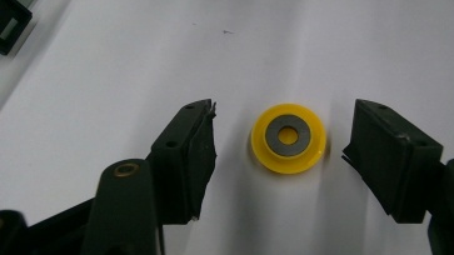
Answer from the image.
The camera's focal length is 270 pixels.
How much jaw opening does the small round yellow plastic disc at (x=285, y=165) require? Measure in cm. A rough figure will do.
3 centimetres
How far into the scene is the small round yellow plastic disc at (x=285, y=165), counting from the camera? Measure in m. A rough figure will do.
That's 0.10 metres.
